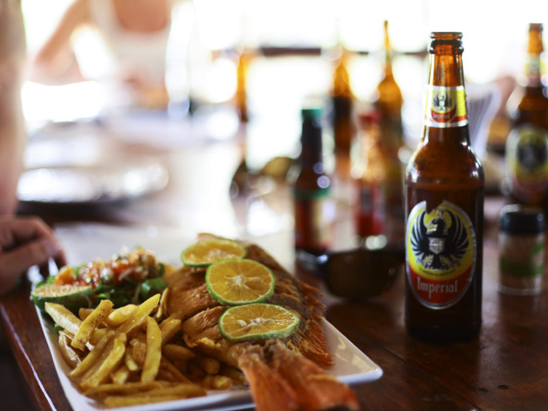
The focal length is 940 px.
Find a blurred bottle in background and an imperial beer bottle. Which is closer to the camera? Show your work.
Blurred bottle in background: pixel (392, 134), depth ≈ 112.6 cm
Imperial beer bottle: pixel (444, 209), depth ≈ 67.5 cm
Depths: 67.5 < 112.6
Closer: imperial beer bottle
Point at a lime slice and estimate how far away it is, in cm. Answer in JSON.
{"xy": [257, 321], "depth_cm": 62.9}
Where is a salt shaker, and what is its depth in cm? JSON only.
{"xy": [521, 250], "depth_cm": 78.9}
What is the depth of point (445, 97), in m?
0.676
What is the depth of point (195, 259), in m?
0.715
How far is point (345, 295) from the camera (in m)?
0.789
